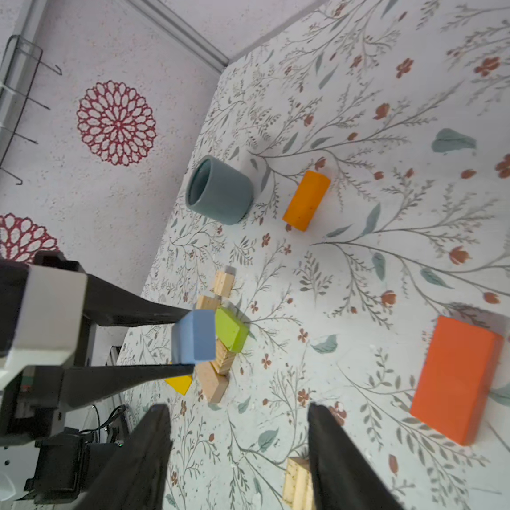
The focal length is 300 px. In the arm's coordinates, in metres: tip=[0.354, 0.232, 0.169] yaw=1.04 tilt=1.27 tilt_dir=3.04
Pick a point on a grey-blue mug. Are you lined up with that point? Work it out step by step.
Grey-blue mug: pixel (220, 190)
Spot straight below the gripper: (438, 435)
Gap right in the image ≈ -0.159 m
Gap up in the image ≈ 0.271 m
Image right, in the arm's axes = (cos(yaw), sin(yaw)) = (cos(1.04), sin(1.04)) = (0.506, 0.862)
Image up, in the arm's axes = (-sin(yaw), cos(yaw)) = (-0.862, 0.506)
Move = gap right · image right + gap up · image up = -0.159 · (0.506, 0.862) + 0.271 · (-0.862, 0.506) = (-0.314, 0.000) m
Target = tip + move = (0.354, 0.232) + (-0.314, 0.000) = (0.040, 0.232) m
Distance to move = √((-0.314)² + 0.000²) = 0.314 m
Lined up (within 0.02 m)? 0.314 ≥ 0.02, so no
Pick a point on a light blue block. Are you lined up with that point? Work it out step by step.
Light blue block: pixel (195, 335)
Spot straight below the gripper: (438, 435)
Gap right in the image ≈ -0.077 m
Gap up in the image ≈ 0.051 m
Image right, in the arm's axes = (cos(yaw), sin(yaw)) = (cos(1.04), sin(1.04)) = (0.506, 0.862)
Image up, in the arm's axes = (-sin(yaw), cos(yaw)) = (-0.862, 0.506)
Move = gap right · image right + gap up · image up = -0.077 · (0.506, 0.862) + 0.051 · (-0.862, 0.506) = (-0.083, -0.041) m
Target = tip + move = (0.354, 0.232) + (-0.083, -0.041) = (0.271, 0.191) m
Distance to move = √((-0.083)² + (-0.041)²) = 0.093 m
Lined up (within 0.02 m)? 0.093 ≥ 0.02, so no
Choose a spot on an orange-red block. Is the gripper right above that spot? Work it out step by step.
Orange-red block: pixel (454, 377)
Spot straight below the gripper: (438, 435)
Gap right in the image ≈ 0.018 m
Gap up in the image ≈ 0.026 m
Image right, in the arm's axes = (cos(yaw), sin(yaw)) = (cos(1.04), sin(1.04)) = (0.506, 0.862)
Image up, in the arm's axes = (-sin(yaw), cos(yaw)) = (-0.862, 0.506)
Move = gap right · image right + gap up · image up = 0.018 · (0.506, 0.862) + 0.026 · (-0.862, 0.506) = (-0.013, 0.029) m
Target = tip + move = (0.354, 0.232) + (-0.013, 0.029) = (0.341, 0.261) m
Distance to move = √((-0.013)² + 0.029²) = 0.032 m
Lined up (within 0.02 m)? 0.032 ≥ 0.02, so no
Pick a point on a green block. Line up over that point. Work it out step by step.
Green block: pixel (231, 331)
Spot straight below the gripper: (438, 435)
Gap right in the image ≈ -0.195 m
Gap up in the image ≈ 0.111 m
Image right, in the arm's axes = (cos(yaw), sin(yaw)) = (cos(1.04), sin(1.04)) = (0.506, 0.862)
Image up, in the arm's axes = (-sin(yaw), cos(yaw)) = (-0.862, 0.506)
Move = gap right · image right + gap up · image up = -0.195 · (0.506, 0.862) + 0.111 · (-0.862, 0.506) = (-0.194, -0.112) m
Target = tip + move = (0.354, 0.232) + (-0.194, -0.112) = (0.160, 0.120) m
Distance to move = √((-0.194)² + (-0.112)²) = 0.224 m
Lined up before moving (within 0.02 m)? 0.224 ≥ 0.02, so no
